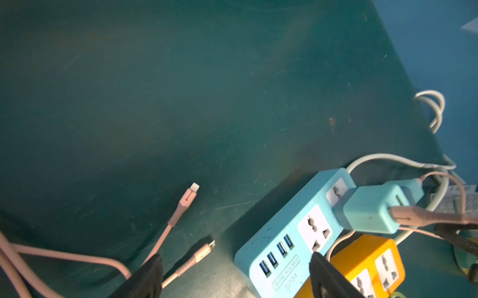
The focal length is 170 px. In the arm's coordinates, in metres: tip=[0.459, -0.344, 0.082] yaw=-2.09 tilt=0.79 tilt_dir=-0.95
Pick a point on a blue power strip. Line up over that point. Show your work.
Blue power strip: pixel (302, 230)
Going straight down, the gripper lands at: (209, 236)
Error right in the image ≈ 0.082 m
Error up in the image ≈ 0.004 m
Image right, in the arm's axes = (cos(yaw), sin(yaw)) = (cos(-2.09), sin(-2.09)) = (-0.496, -0.868)
Image up, in the arm's axes = (-sin(yaw), cos(yaw)) = (0.868, -0.496)
Move = error right × image right + error up × image up = 0.082 × (-0.496, -0.868) + 0.004 × (0.868, -0.496) = (-0.037, -0.073) m
New position = tip + move = (0.459, -0.344) + (-0.037, -0.073) = (0.422, -0.417) m
Distance to move = √((-0.037)² + (-0.073)²) = 0.082 m
Lined up before moving (within 0.02 m)? 0.082 ≥ 0.02, so no
